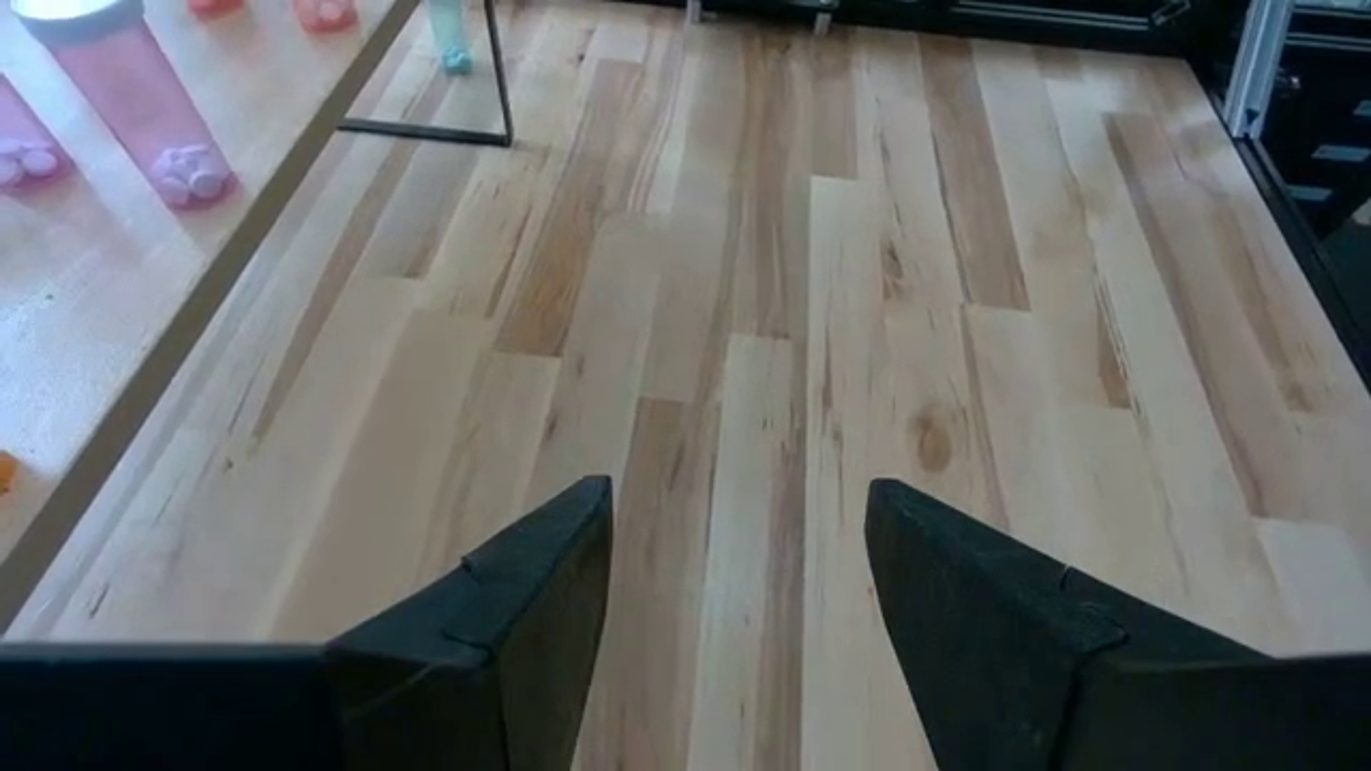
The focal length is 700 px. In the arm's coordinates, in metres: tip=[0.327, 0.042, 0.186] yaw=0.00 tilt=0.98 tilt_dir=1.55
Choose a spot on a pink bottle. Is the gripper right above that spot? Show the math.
Pink bottle: at (97, 39)
Spot straight below the gripper: (700, 743)
Error right in the picture ~ -0.164 m
Error up in the picture ~ 0.131 m
Picture right, in the arm's axes = (cos(yaw), sin(yaw)) = (cos(0.00), sin(0.00)) = (1.000, 0.000)
Picture up, in the arm's axes = (-sin(yaw), cos(yaw)) = (0.000, 1.000)
Move = error right * picture right + error up * picture up = -0.164 * (1.000, 0.000) + 0.131 * (0.000, 1.000) = (-0.164, 0.131) m
New position = tip + move = (0.327, 0.042) + (-0.164, 0.131) = (0.163, 0.173) m
Distance to move = sqrt((-0.164)**2 + 0.131**2) = 0.210 m
Lined up (within 0.02 m)? 0.210 >= 0.02, so no
